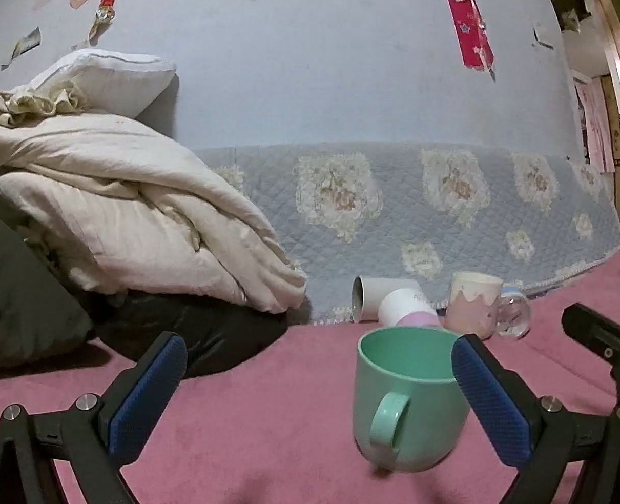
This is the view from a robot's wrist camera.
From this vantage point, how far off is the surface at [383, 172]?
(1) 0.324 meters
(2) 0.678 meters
2

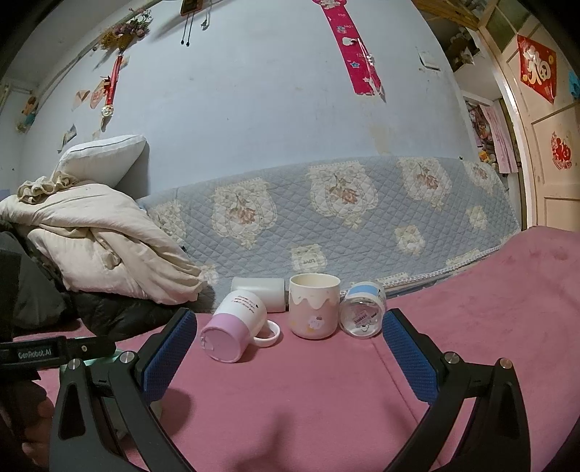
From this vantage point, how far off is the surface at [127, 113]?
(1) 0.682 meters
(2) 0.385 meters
1

